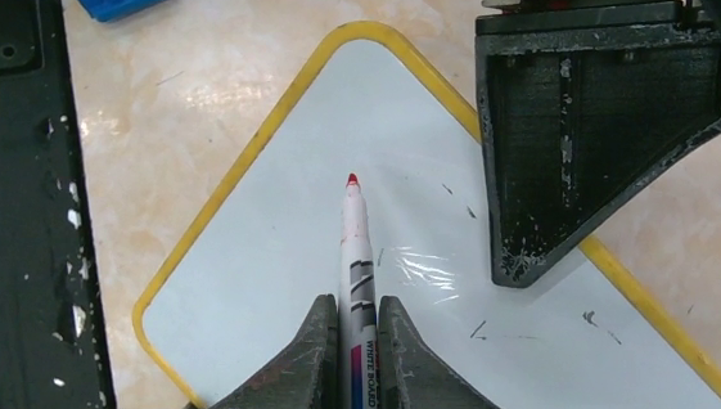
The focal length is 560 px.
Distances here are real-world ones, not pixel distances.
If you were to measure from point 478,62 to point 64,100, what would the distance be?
30.0 cm

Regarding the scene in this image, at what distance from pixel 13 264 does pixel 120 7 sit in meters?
0.169

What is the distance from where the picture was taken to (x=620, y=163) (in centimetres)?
15.3

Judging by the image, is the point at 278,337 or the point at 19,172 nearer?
the point at 278,337

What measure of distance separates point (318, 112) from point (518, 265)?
3.43 inches

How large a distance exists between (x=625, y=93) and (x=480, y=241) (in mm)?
73

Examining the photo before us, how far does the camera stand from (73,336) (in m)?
0.323

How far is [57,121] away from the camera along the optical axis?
35.0 cm

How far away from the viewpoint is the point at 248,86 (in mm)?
365

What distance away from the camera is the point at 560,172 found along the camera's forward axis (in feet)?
0.526

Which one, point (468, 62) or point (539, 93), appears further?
point (468, 62)

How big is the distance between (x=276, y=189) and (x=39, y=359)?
0.672 feet

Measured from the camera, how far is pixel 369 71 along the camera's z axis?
187mm

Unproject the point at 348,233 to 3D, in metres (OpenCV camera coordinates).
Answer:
(-0.003, 0.008, 0.161)

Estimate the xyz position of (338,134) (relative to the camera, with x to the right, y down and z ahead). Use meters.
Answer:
(-0.007, -0.025, 0.199)

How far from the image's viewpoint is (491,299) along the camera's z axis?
200 mm

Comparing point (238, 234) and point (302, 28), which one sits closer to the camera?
point (238, 234)

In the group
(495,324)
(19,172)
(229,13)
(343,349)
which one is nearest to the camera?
(343,349)

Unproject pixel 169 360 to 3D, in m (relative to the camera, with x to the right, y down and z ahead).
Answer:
(-0.097, 0.079, 0.280)

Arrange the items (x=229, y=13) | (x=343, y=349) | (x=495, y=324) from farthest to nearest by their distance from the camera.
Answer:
(x=229, y=13)
(x=495, y=324)
(x=343, y=349)

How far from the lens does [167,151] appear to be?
352 millimetres

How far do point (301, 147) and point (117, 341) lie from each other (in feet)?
0.644

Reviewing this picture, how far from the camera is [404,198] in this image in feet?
0.665
